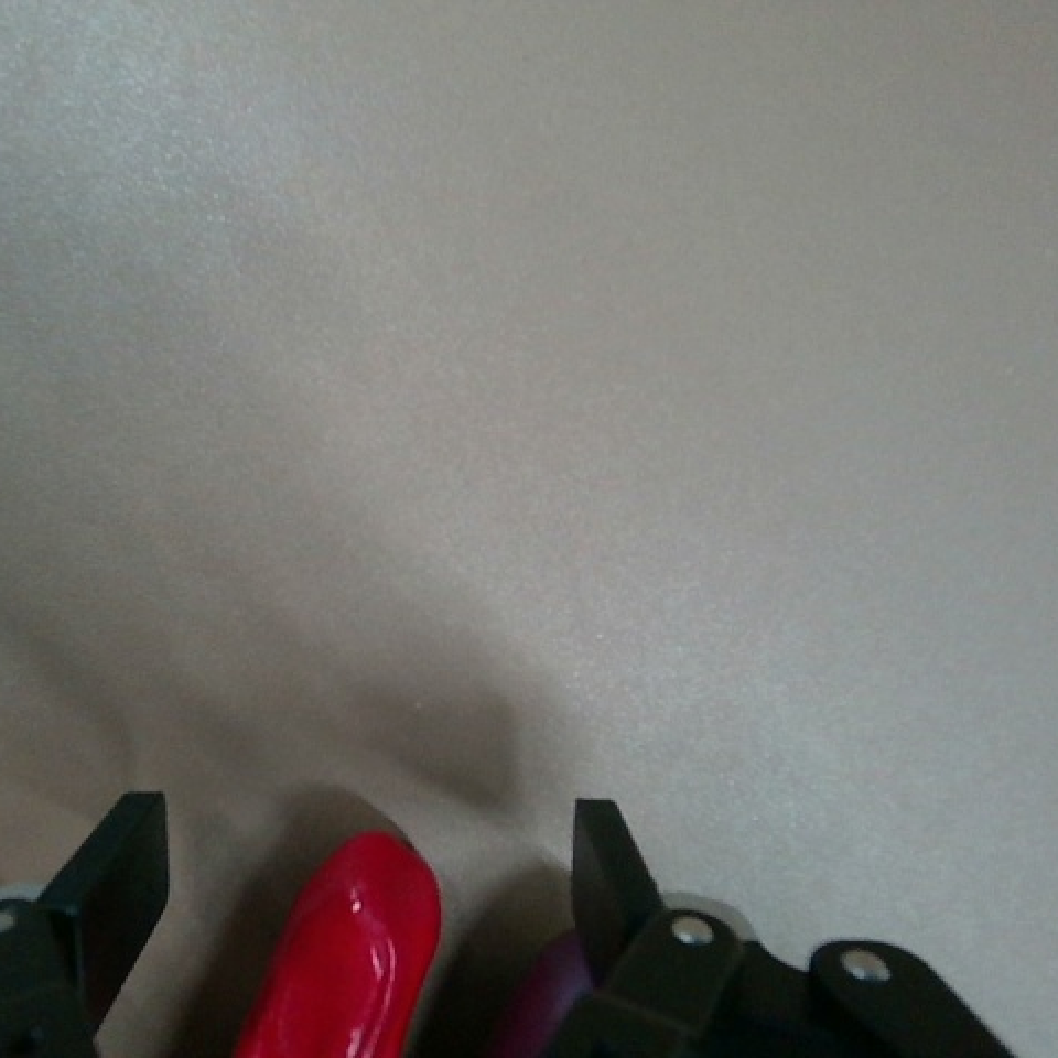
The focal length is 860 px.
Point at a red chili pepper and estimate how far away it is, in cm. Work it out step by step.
Position in the image: (353, 946)
Edges: (283, 933), (422, 989)
Size in pixels = √((422 - 283)² + (989 - 933)²) = 150 px
True size ≈ 2.4 cm
Depth = focal length · true size / size in pixels = 860 · 2.4 / 150 = 13.8 cm
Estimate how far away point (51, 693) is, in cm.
15.9
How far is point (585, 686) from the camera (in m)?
0.17
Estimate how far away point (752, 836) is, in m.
0.17
